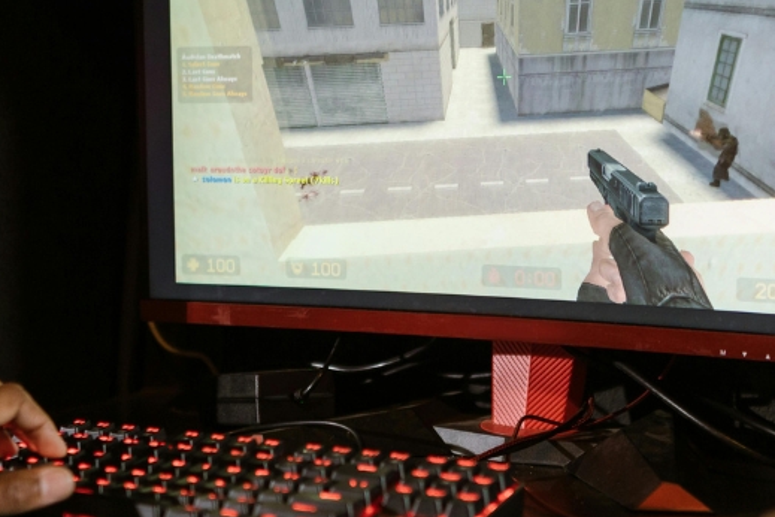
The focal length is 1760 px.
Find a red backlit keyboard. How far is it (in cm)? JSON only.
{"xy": [278, 505], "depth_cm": 94.1}
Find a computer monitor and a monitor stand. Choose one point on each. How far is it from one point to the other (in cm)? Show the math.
Computer monitor: at (559, 87), depth ≈ 114.7 cm
Monitor stand: at (533, 387), depth ≈ 120.5 cm
Difference in the image plane ≈ 19.8 cm
Depth difference = 120.5 - 114.7 = 5.8 cm
Straight-line distance = sqrt(difference in the image plane^2 + depth difference^2) = sqrt(19.8^2 + 5.8^2) = 20.6 cm
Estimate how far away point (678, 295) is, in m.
1.125
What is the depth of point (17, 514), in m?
0.987
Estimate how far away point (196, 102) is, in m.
1.235
